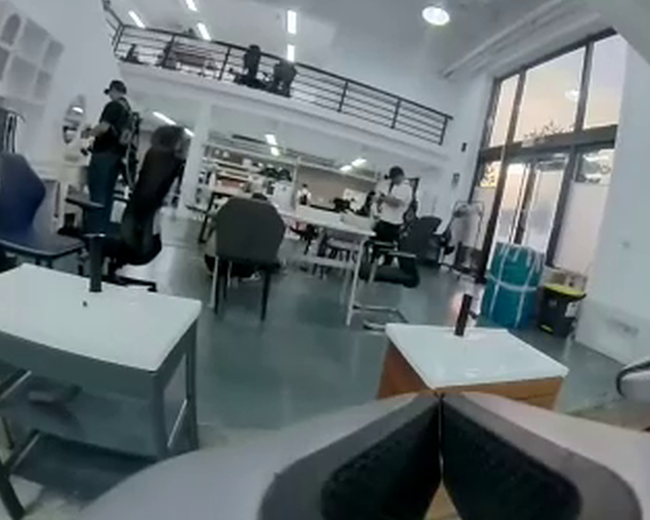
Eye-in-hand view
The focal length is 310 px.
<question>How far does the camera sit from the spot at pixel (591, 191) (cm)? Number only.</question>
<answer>298.8</answer>
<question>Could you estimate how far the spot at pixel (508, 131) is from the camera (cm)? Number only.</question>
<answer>476.0</answer>
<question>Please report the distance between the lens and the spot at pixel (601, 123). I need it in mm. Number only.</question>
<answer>2824</answer>
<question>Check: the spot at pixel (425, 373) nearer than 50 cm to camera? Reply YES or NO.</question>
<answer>NO</answer>
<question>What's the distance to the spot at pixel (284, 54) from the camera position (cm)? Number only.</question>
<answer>621.1</answer>
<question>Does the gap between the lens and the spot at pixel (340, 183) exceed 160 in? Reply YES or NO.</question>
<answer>YES</answer>
